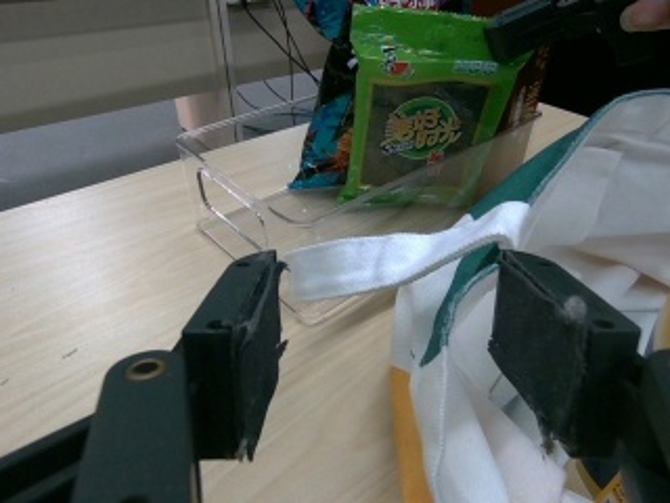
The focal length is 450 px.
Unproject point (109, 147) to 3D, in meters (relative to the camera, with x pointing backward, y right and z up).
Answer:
(-1.922, -0.939, 0.433)

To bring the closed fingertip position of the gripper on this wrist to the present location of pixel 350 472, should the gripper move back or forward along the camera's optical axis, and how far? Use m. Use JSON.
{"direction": "forward", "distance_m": 0.100}

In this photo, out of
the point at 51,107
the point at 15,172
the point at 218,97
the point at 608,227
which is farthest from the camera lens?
the point at 15,172

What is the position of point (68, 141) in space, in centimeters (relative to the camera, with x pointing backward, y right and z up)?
(-196.0, -113.4, 46.8)

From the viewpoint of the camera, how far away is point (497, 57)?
0.280m

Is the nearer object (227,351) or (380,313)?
(227,351)

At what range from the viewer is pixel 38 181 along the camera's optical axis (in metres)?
1.690

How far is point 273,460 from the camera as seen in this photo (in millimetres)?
217

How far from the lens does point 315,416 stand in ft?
0.772

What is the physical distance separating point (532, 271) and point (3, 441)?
0.258 meters

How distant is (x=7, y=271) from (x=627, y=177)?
0.413 metres

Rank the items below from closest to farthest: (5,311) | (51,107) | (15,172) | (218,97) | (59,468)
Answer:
(59,468) → (5,311) → (51,107) → (218,97) → (15,172)

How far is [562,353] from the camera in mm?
77

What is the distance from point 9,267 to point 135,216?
9.4cm

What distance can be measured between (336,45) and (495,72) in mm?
115

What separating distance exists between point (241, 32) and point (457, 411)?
159.3 cm

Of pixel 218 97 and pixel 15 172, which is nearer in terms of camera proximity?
pixel 218 97

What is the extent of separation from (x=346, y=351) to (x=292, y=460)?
72 mm

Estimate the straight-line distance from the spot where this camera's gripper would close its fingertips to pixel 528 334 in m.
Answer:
0.035

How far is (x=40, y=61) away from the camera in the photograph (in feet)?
4.008

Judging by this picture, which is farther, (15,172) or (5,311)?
(15,172)

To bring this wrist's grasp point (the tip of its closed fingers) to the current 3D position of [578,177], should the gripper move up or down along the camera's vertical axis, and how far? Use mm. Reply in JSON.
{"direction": "up", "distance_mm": 49}

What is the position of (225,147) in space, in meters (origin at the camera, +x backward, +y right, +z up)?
(-0.363, -0.087, 0.082)

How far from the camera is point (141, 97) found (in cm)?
142.6

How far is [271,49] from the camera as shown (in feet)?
5.233

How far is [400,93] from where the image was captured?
0.967 feet

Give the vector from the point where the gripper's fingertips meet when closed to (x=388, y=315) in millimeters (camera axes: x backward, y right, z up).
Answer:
(-180, 20, -35)
